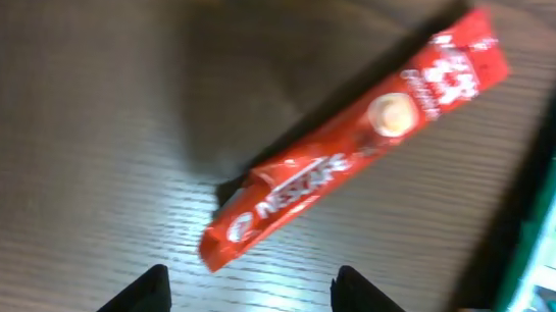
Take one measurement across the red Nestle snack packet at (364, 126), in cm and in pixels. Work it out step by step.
Actual size: about 14.5 cm
Opposite edges: (203, 235), (496, 38)
Size in the image = sqrt((496 - 203)^2 + (235 - 38)^2) = 353 px
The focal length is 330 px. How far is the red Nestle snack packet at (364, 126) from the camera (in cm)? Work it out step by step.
Distance from the camera = focal length * actual size / size in the image = 330 * 14.5 / 353 = 13.6 cm
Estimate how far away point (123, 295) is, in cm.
7.4
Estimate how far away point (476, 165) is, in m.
0.155
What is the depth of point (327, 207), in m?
0.159
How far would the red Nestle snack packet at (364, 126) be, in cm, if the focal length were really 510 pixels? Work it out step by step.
Distance from the camera = focal length * actual size / size in the image = 510 * 14.5 / 353 = 20.9 cm
